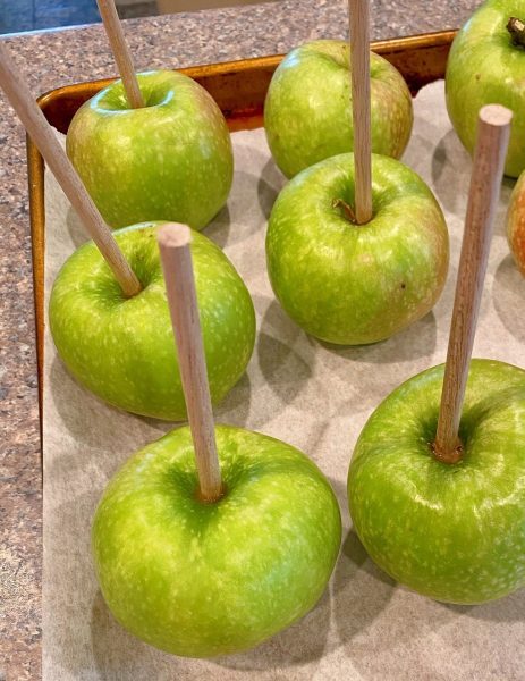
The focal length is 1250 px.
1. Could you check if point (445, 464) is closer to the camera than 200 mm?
no
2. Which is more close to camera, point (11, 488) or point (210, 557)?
Point (210, 557) is in front.
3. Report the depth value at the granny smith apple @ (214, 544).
383 mm, roughly.
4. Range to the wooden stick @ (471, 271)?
338 mm.
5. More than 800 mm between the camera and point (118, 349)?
no
